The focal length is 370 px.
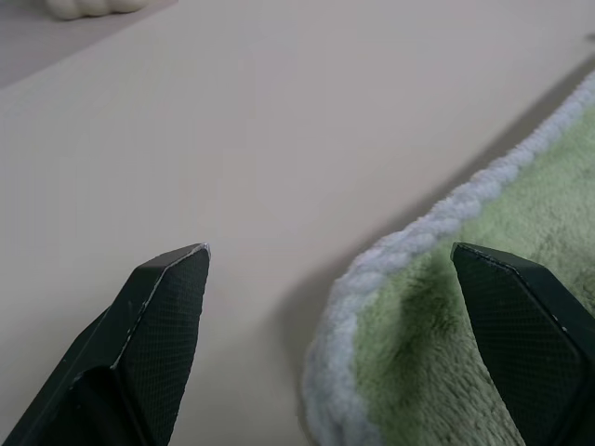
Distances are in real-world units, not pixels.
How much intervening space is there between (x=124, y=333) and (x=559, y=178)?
0.469 ft

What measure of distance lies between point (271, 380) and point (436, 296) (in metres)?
0.050

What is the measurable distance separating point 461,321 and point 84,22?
0.354 metres

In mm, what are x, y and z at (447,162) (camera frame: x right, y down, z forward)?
(59, -25, 144)

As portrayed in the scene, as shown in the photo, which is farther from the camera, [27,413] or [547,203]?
[547,203]

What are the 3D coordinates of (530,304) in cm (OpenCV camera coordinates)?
(4.4, 1.5, 6.8)

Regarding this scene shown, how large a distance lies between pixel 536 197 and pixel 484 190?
0.063ft

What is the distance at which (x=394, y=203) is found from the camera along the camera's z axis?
0.443ft

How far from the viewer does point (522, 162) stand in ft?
0.428

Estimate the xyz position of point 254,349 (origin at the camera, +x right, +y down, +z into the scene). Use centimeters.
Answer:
(-1.3, 3.7, 10.8)

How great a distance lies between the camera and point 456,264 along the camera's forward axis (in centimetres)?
9.3

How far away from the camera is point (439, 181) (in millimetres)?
137

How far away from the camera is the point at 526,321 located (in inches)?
2.70

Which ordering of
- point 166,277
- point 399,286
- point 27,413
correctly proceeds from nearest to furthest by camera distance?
1. point 27,413
2. point 166,277
3. point 399,286

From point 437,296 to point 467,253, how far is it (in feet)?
0.049

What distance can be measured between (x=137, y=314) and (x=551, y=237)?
0.399 feet

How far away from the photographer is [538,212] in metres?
0.121

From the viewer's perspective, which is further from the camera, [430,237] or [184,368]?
[430,237]

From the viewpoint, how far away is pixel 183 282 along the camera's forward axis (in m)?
0.083

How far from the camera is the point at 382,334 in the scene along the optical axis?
0.293ft

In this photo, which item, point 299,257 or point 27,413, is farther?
point 299,257

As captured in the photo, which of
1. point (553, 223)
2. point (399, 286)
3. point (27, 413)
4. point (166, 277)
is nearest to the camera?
point (27, 413)

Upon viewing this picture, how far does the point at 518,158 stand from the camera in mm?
132
